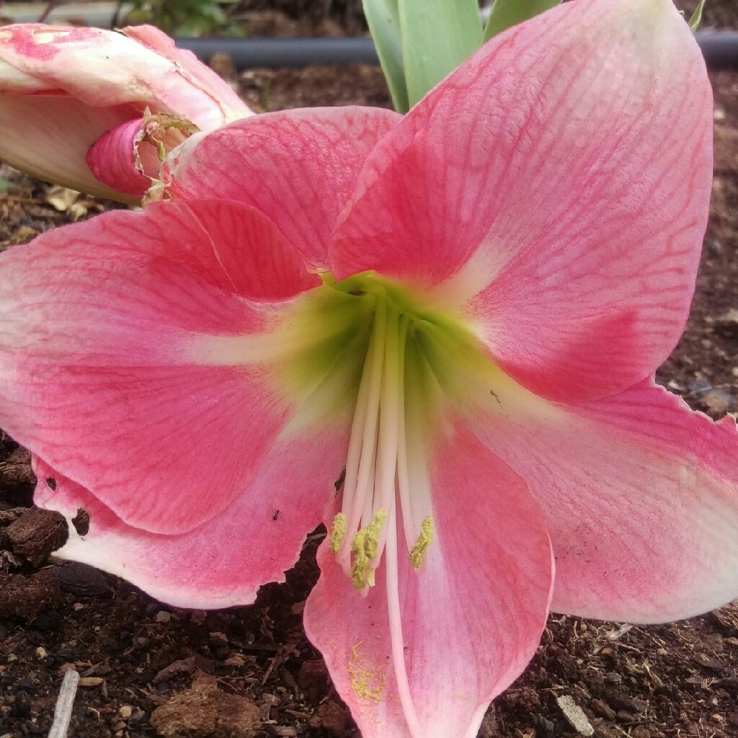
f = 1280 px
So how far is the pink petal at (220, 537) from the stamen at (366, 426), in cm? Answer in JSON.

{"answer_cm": 3.7}

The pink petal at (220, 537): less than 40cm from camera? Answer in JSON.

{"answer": true}

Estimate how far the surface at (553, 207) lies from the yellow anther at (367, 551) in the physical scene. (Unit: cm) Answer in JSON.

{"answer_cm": 7.3}

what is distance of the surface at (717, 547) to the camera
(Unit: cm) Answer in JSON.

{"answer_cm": 24.4}

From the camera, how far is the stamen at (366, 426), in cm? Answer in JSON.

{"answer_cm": 26.2}

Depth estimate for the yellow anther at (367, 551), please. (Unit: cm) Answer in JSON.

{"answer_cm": 24.2}

